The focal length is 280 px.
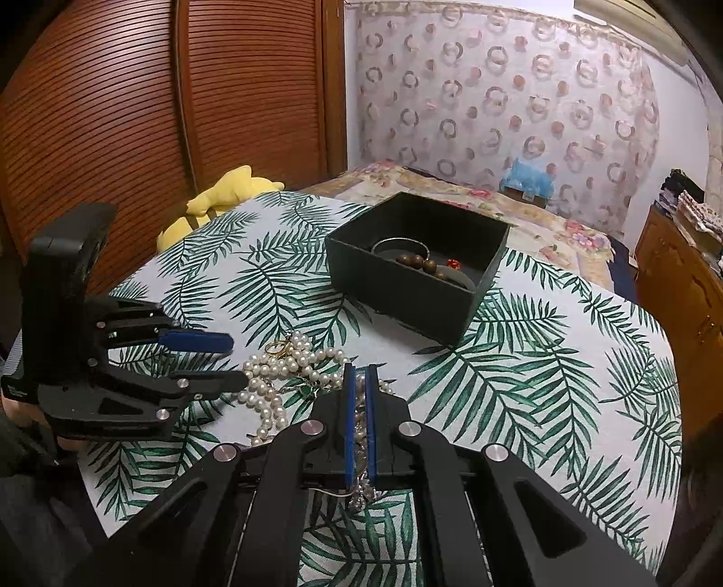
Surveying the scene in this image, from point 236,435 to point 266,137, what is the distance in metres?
1.16

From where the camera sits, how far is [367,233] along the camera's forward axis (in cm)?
27.0

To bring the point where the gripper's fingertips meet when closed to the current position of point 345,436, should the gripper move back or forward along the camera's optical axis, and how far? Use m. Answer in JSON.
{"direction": "back", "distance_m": 0.051}

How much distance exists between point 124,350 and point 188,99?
34.75 inches

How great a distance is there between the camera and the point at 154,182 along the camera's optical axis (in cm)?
67.4

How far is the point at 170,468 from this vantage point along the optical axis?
0.443ft

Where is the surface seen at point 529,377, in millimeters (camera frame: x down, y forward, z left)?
(56, 180, -130)

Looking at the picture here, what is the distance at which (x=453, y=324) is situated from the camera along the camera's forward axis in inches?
7.53

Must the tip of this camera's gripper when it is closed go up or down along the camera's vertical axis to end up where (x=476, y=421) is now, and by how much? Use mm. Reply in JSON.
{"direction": "down", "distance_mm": 41}

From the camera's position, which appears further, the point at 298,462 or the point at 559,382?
the point at 559,382

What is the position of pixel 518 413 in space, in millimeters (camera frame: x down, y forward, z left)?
(76, 160, -110)

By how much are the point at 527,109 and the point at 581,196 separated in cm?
69.8

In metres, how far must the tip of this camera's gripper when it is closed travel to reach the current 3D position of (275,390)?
0.08

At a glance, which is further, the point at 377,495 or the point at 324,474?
the point at 377,495

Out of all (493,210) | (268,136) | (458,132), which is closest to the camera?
(268,136)

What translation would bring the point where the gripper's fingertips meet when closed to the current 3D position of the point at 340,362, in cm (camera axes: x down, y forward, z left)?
(0.6, 7.2, 1.6)

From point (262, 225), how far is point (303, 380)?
0.873 feet

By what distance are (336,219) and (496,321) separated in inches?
9.91

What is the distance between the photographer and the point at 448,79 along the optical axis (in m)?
1.41

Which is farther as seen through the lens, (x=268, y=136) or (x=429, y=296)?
(x=268, y=136)

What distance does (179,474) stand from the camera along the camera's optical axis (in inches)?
5.23

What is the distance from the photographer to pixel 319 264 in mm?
295

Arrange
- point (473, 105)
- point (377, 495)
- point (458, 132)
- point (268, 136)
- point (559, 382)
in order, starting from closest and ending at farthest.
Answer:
point (377, 495) → point (559, 382) → point (268, 136) → point (473, 105) → point (458, 132)

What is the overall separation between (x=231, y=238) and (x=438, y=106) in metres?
1.97

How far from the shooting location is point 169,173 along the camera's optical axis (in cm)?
70.8

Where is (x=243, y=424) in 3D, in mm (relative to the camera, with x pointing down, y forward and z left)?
(82, 166, 80)

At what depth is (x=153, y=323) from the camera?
0.536ft
